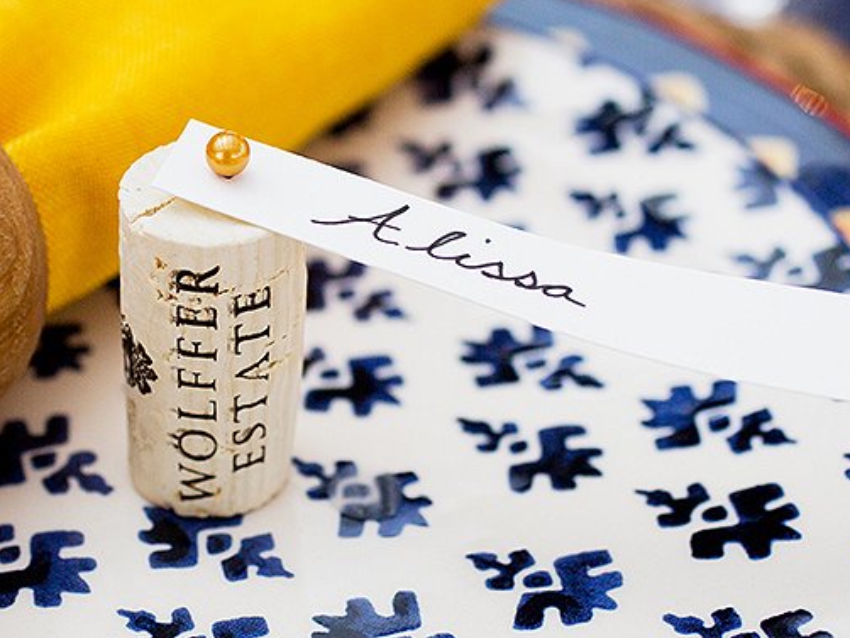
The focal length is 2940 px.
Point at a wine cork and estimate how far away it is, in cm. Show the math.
Position in the image: (207, 351)
Edge pixels: (168, 148), (226, 513)
Size in pixels = √((226 − 168)² + (513 − 148)²) = 370 px
Physical size ≈ 4.4 cm
Distance = focal length × physical size / size in pixels = 2940 × 4.4 / 370 = 35.0 cm
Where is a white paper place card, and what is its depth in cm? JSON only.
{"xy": [588, 286], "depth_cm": 35.0}
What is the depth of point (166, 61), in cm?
39.6
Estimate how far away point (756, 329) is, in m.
0.35
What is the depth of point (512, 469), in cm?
37.0
